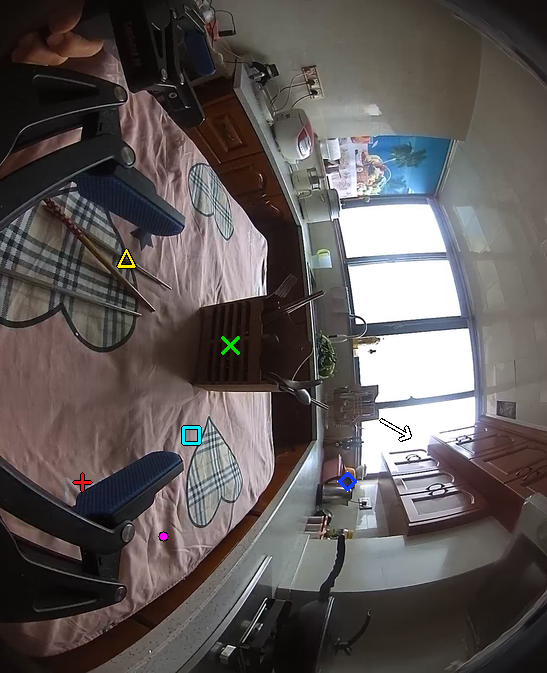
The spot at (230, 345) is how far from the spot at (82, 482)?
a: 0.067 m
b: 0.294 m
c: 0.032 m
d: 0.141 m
b
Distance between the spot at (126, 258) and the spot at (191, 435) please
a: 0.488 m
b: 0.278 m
b
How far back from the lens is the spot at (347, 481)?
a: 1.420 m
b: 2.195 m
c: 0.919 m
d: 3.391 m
a
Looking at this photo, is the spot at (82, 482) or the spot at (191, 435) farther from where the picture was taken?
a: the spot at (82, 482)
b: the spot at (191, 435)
b
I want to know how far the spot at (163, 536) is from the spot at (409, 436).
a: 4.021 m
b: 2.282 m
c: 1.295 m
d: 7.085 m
b
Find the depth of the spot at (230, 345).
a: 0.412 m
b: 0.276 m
a
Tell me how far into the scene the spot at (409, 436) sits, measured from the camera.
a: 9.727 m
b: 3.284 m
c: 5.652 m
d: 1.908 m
d
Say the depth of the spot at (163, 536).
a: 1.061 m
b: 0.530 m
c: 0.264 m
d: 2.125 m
c
